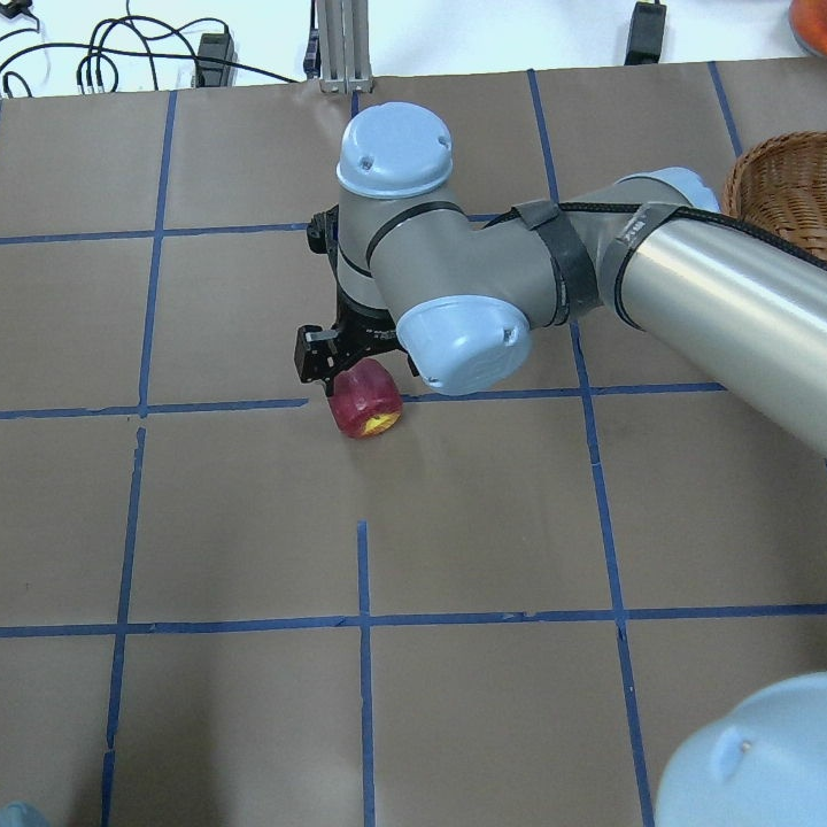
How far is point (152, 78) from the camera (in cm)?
119.4
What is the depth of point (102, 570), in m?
0.82
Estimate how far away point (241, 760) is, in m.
0.74
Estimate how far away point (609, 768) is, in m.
0.72
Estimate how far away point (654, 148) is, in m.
1.00
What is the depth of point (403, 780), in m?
0.72
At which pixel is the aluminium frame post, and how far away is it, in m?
(342, 25), 0.974 m
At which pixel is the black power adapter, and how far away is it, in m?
(646, 36), 1.156 m
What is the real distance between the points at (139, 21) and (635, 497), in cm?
102.7
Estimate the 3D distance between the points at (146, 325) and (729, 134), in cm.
75.8
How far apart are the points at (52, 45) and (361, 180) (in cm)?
94.6
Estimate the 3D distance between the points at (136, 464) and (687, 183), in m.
0.60
